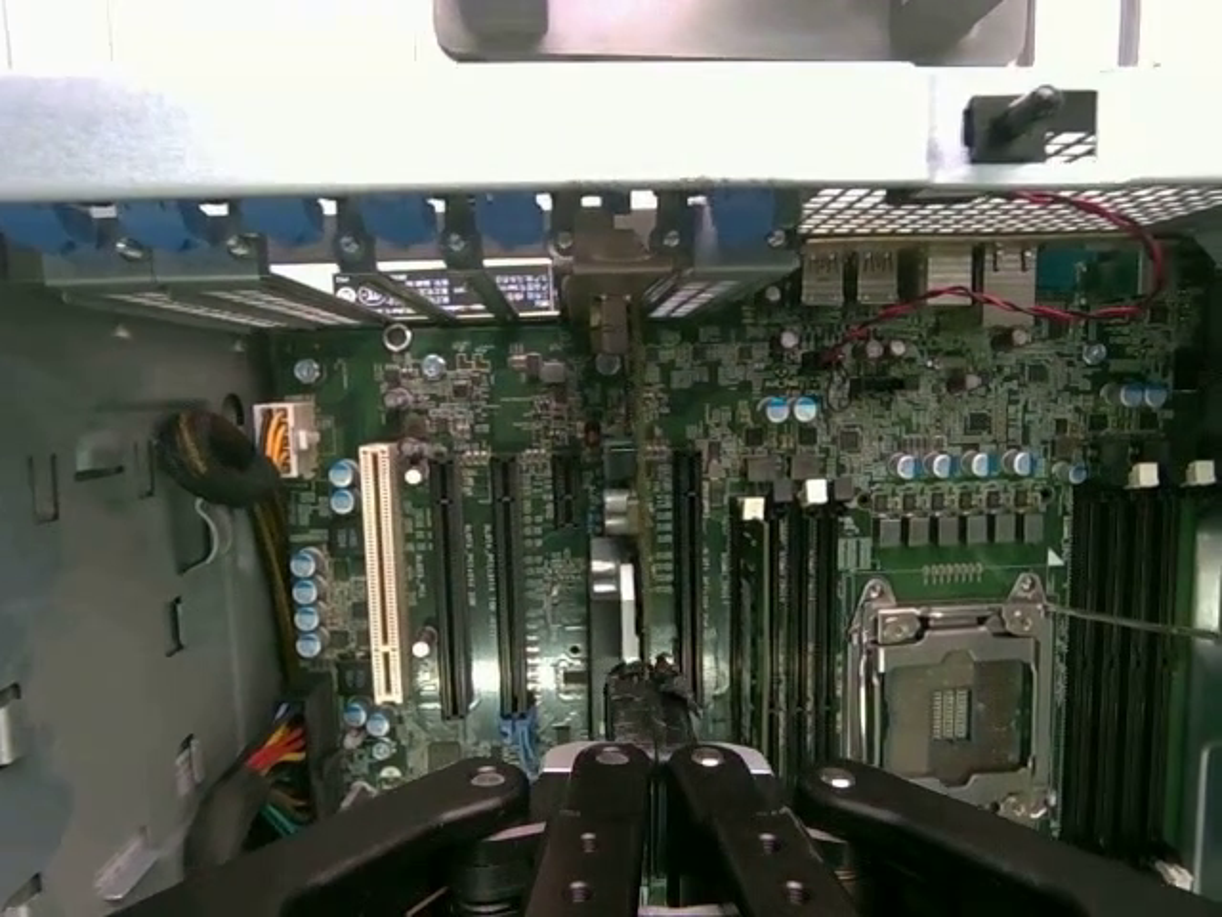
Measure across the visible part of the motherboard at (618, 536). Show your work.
True size ~ 31.0 cm
Edge pixels: (292, 533), (1173, 543)
Apparent size = sqrt((1173 - 292)**2 + (543 - 533)**2) = 881 px
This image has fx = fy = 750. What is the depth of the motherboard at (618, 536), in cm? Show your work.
Distance = focal length * true size / apparent size = 750 * 31.0 / 881 = 26.4 cm
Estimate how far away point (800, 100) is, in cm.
10.2
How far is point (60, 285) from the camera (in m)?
0.140
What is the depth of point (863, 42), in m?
0.263
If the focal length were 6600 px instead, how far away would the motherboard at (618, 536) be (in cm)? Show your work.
Distance = focal length * true size / apparent size = 6600 * 31.0 / 881 = 232.2 cm
